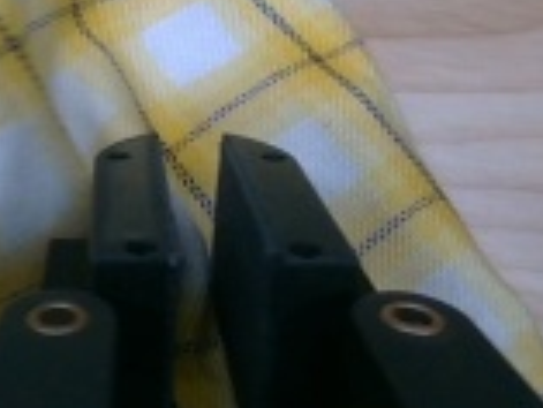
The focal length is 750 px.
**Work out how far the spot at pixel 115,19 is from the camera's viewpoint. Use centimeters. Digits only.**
10.8

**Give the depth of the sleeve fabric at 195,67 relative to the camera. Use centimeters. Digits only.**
10.8

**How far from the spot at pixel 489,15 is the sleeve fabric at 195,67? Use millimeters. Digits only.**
65

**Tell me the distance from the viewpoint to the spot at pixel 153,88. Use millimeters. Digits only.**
104

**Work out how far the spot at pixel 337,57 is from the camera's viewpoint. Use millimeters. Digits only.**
127

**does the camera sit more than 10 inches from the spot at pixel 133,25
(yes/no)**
No

